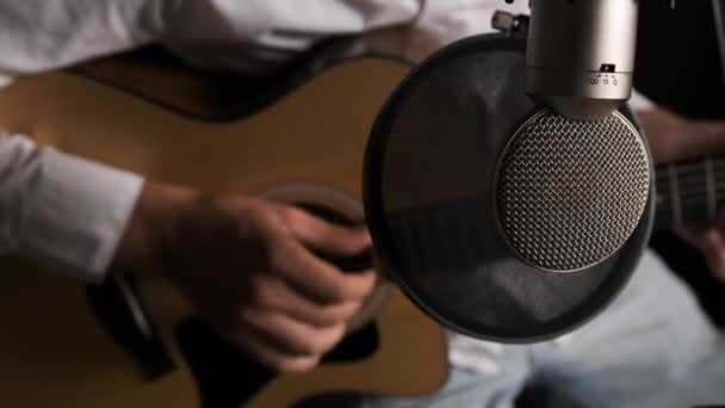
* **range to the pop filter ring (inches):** 21.0
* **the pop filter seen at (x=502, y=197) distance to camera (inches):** 18.9
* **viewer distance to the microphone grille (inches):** 18.9
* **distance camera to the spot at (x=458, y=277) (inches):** 21.1
